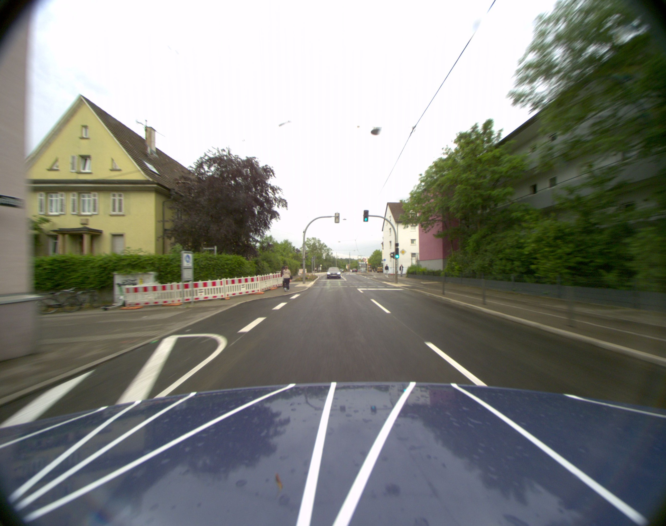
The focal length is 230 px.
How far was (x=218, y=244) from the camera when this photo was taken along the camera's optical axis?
1527cm

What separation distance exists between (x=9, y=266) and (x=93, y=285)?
10894mm

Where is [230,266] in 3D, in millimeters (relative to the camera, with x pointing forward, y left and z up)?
(14672, 6534, -62)

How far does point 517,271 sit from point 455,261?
5990 millimetres

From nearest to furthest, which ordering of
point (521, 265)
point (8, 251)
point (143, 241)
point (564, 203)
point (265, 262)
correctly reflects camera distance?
1. point (8, 251)
2. point (564, 203)
3. point (521, 265)
4. point (143, 241)
5. point (265, 262)

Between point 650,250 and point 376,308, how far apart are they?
884cm

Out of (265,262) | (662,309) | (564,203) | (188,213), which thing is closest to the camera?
(662,309)

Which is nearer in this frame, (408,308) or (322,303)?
(408,308)

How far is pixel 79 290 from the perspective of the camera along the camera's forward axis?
42.5 ft

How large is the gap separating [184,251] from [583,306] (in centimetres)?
2184

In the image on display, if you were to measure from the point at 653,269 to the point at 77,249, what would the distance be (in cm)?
3114

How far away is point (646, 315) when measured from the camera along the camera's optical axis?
287 inches

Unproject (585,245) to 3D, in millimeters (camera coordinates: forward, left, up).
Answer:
(9479, -10199, 801)

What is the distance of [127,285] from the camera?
12391 mm

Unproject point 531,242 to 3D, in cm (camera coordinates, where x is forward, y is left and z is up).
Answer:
(1096, -926, 107)

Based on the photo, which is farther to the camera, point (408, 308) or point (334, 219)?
point (334, 219)

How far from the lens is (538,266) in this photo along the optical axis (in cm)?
1221

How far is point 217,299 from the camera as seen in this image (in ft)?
39.4

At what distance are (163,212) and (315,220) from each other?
11.9 meters

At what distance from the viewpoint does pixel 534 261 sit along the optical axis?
11509mm

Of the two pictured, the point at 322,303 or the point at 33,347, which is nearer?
the point at 33,347

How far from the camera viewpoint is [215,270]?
14086mm

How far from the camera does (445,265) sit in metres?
20.4
